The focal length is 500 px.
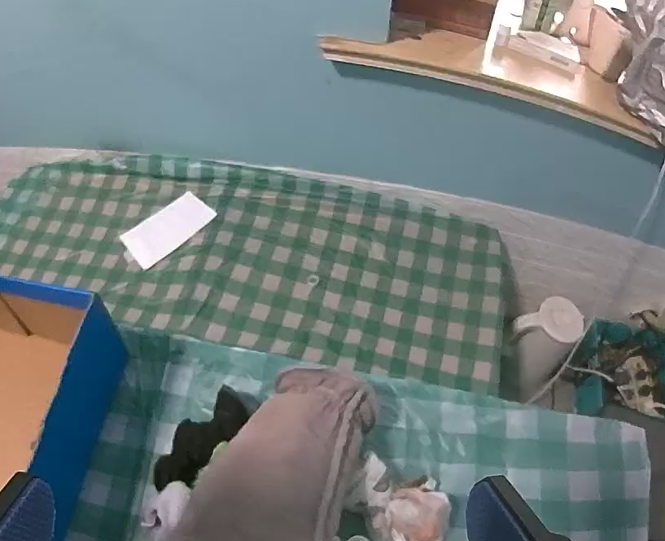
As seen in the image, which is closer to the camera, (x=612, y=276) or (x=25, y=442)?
(x=25, y=442)

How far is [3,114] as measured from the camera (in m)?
0.99

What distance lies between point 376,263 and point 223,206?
336mm

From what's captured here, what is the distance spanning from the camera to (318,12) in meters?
0.76

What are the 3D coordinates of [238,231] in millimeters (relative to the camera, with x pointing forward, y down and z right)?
(990, -79, -185)

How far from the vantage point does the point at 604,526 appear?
1.277ft

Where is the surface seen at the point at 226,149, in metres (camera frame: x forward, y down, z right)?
(1.034, -0.261, -0.218)

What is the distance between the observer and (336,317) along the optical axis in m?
0.91

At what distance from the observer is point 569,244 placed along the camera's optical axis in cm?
105.4

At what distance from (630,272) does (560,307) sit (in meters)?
0.22

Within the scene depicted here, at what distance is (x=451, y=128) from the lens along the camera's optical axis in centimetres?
90.1

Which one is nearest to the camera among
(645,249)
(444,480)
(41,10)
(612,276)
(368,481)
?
(368,481)

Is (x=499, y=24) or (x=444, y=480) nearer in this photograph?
(x=444, y=480)

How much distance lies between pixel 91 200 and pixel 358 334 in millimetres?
675

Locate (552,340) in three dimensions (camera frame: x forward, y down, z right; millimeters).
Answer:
(1056, 142, 502)

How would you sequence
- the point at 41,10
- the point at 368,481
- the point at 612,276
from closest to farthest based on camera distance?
the point at 368,481 → the point at 41,10 → the point at 612,276

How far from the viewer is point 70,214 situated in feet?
3.37

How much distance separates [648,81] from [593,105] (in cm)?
12.5

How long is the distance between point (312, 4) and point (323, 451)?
2.276 ft

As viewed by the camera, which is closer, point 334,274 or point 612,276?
point 334,274

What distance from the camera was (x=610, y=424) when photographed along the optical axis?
17.82 inches

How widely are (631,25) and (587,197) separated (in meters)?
0.37

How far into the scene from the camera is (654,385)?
46.41 inches
